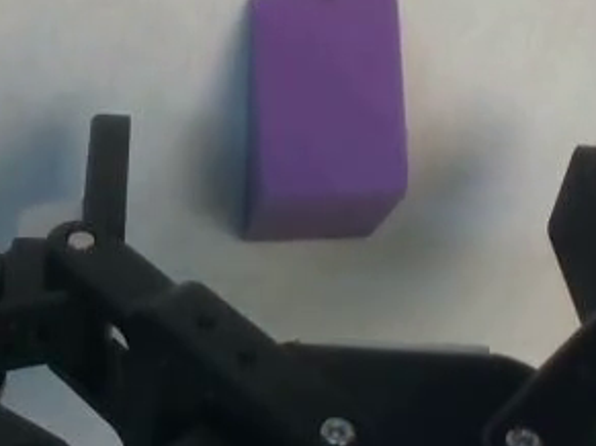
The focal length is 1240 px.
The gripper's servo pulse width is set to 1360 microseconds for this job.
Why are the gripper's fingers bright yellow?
They aren't yellow; they're black.
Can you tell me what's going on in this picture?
A black robotic gripper is open near a purple block resting on a pale surface.
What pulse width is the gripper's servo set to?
The gripper's servo is set to a pulse width of 1360 microseconds.
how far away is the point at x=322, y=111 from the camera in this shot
24.1 cm.
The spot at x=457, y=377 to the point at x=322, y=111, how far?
10.0 cm.
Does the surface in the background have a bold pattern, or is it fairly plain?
It looks fairly plain and pale, with soft blurry shadows across it.
